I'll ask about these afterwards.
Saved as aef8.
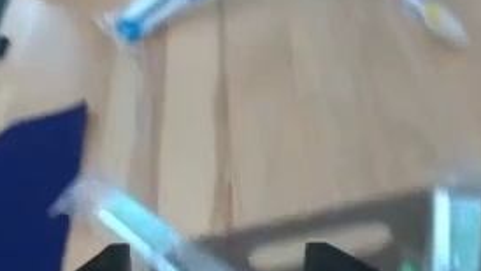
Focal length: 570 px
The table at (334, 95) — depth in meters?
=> 0.368
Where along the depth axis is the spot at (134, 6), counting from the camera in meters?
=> 0.486
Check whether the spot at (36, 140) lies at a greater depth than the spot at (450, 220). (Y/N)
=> Y.
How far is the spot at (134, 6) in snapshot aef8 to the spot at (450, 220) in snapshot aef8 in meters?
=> 0.352
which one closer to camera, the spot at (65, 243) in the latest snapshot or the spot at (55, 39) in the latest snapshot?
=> spot at (65, 243) in the latest snapshot
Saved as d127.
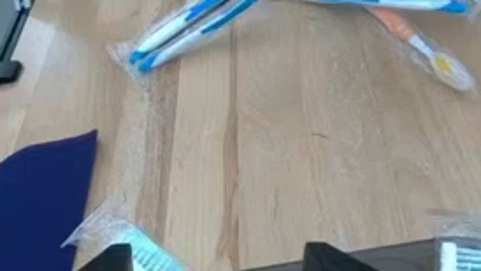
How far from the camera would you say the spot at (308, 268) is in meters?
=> 0.104
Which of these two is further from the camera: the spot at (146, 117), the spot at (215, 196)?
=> spot at (146, 117)
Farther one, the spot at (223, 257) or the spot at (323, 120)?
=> spot at (323, 120)
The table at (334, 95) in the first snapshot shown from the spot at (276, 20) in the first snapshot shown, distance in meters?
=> 0.094
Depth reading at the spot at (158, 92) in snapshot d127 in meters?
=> 0.449
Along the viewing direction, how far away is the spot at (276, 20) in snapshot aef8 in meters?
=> 0.432
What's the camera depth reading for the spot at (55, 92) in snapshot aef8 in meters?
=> 0.446
